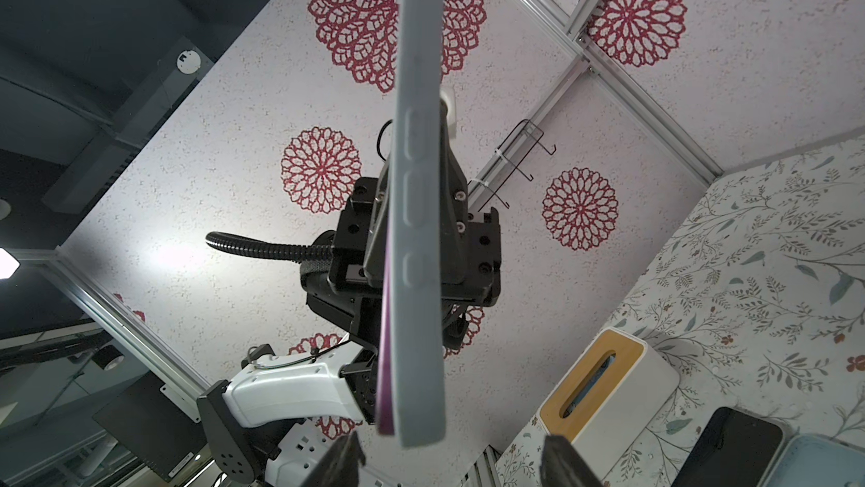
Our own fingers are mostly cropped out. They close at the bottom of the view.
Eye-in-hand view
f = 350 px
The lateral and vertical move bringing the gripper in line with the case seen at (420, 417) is 1 centimeter left and 3 centimeters up.
